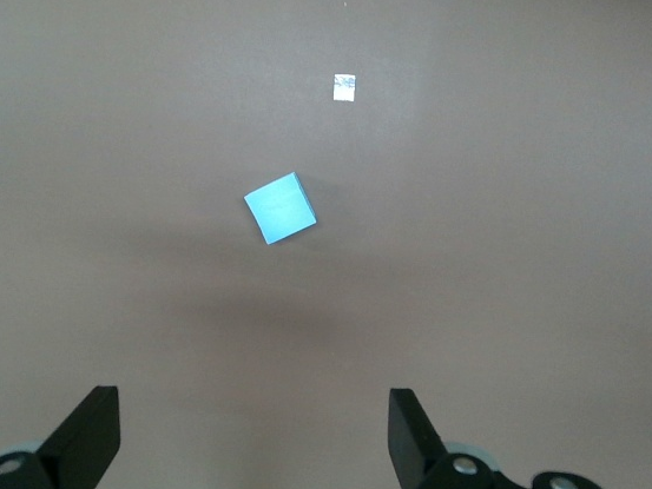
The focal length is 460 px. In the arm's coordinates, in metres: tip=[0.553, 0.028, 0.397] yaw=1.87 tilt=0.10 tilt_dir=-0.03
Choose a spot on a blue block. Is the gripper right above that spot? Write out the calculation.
Blue block: at (282, 210)
Spot straight below the gripper: (285, 222)
Error right in the picture: about -0.003 m
Error up in the picture: about 0.014 m
Picture right, in the arm's axes = (cos(yaw), sin(yaw)) = (cos(1.87), sin(1.87)) = (-0.295, 0.956)
Picture up, in the arm's axes = (-sin(yaw), cos(yaw)) = (-0.956, -0.295)
Move = error right * picture right + error up * picture up = -0.003 * (-0.295, 0.956) + 0.014 * (-0.956, -0.295) = (-0.012, -0.007) m
New position = tip + move = (0.553, 0.028) + (-0.012, -0.007) = (0.541, 0.021) m
Length of the move = sqrt((-0.012)^2 + (-0.007)^2) = 0.014 m
Lined up (within 0.02 m)? 0.014 < 0.02, so yes
